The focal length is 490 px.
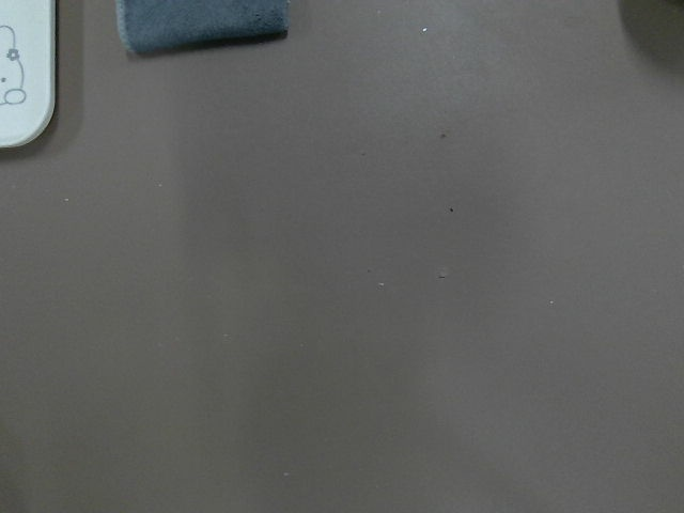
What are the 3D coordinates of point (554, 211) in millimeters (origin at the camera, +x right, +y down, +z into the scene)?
(138, -29, 323)

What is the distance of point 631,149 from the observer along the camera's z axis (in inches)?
12.55

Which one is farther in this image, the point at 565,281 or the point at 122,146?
the point at 122,146

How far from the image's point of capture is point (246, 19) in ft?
1.130

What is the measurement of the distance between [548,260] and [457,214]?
6.6 cm

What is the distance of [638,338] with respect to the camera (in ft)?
1.027

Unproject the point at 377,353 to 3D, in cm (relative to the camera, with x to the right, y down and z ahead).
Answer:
(2.3, 6.7, 33.4)

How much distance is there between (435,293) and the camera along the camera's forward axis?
33.1 cm

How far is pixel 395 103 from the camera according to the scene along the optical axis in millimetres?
340

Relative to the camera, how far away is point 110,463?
356mm

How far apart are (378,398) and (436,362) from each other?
4.6 cm

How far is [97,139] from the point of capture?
36.9 centimetres

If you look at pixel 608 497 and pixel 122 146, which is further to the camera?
pixel 122 146

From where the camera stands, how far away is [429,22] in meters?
0.340

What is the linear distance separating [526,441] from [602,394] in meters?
0.057

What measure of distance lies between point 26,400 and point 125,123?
0.718 feet

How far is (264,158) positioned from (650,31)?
26.9 centimetres

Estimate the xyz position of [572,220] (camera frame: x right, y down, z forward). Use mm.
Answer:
(149, -22, 322)

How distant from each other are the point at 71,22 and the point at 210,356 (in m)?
0.275

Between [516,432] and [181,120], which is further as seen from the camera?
[181,120]

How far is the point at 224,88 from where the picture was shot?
35.7cm
